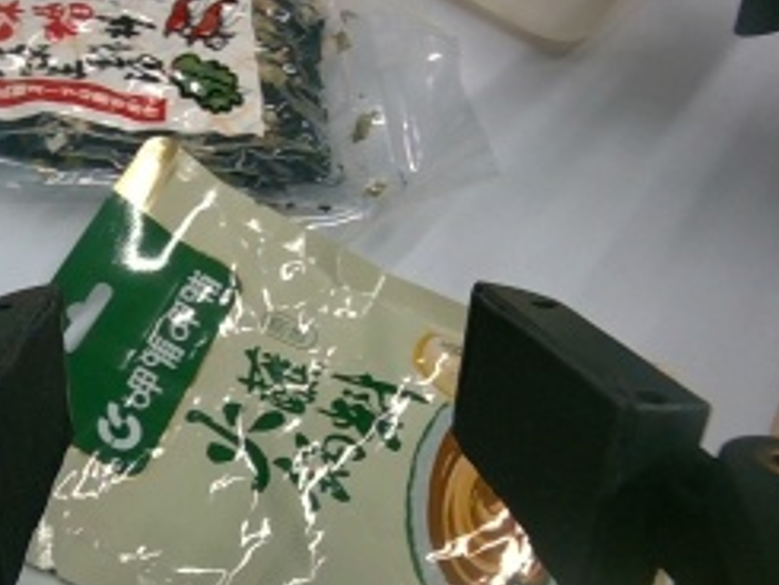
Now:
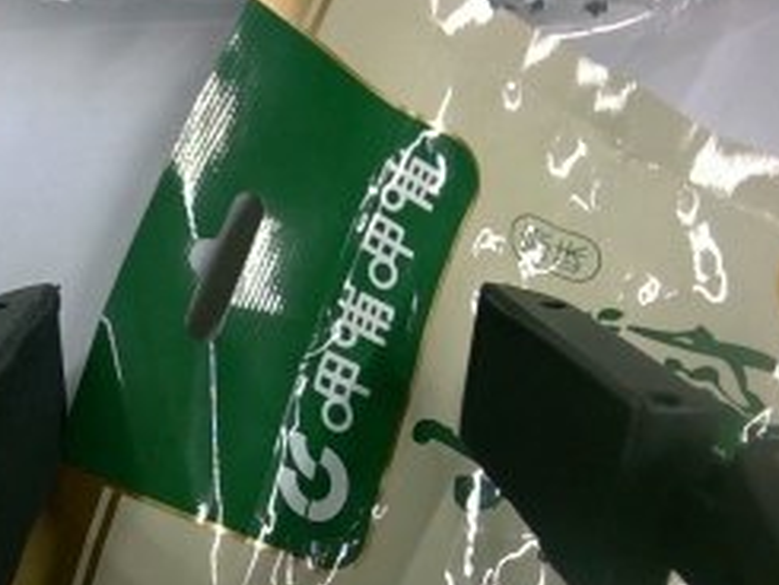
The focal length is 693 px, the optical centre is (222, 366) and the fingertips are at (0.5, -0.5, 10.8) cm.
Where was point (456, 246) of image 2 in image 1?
[225, 323]
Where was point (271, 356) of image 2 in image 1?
[106, 366]
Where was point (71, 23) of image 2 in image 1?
[35, 202]
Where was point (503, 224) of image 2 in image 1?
[257, 314]
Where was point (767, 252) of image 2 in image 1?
[409, 335]
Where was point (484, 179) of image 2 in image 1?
[245, 290]
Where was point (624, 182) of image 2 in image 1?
[335, 298]
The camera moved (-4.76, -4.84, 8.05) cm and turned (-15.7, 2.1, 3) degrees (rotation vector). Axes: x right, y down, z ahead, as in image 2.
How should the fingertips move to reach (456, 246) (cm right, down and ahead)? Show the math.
In image 1: (225, 323)
Lens distortion: small
Corrected for the turn = (225, 323) rotated by (15.7, -2.1, -3) degrees = (191, 125)
Parallax in x = 191 - 456 = -265 px
Pixels from centre = 191 - 222 = -31 px
Depth = (focal length * move right - pixels from centre * move ahead) / parallax = (693 * (-4.76) - (-31) * 8.05) / (-265) = (-3298.68 - (-249.55)) / (-265) = -3049.13 / (-265) = 11.5 cm
Right of the camera = (x - centre x) * depth / focal length = (456 - 222) * 11.5 / 693 = 3.9 cm
Down from the camera = (y - centre y) * depth / focal length = (246 - 366) * 11.5 / 693 = -2.0 cm
From the fingertips = (right, down, depth) - fingertips = (3.9, -2.0, 11.5) - (0.5, -0.5, 10.8) = (3.4, -1.5, 0.7) cm
Would the fingertips close on that exact spot? maybe
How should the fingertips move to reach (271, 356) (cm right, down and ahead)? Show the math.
In image 1: (106, 366)
Lens distortion: small
Corrected for the turn = (106, 366) rotated by (15.7, -2.1, -3) degrees = (70, 178)
Parallax in x = 70 - 271 = -201 px
Pixels from centre = 70 - 222 = -152 px
Depth = (focal length * move right - pixels from centre * move ahead) / parallax = (693 * (-4.76) - (-152) * 8.05) / (-201) = (-3298.68 - (-1223.6)) / (-201) = -2075.08 / (-201) = 10.3 cm
Right of the camera = (x - centre x) * depth / focal length = (271 - 222) * 10.3 / 693 = 0.7 cm
Down from the camera = (y - centre y) * depth / focal length = (356 - 366) * 10.3 / 693 = -0.1 cm
From the fingertips = (right, down, depth) - fingertips = (0.7, -0.1, 10.3) - (0.5, -0.5, 10.8) = (0.2, 0.4, -0.5) cm
Would the fingertips close on that exact spot? yes
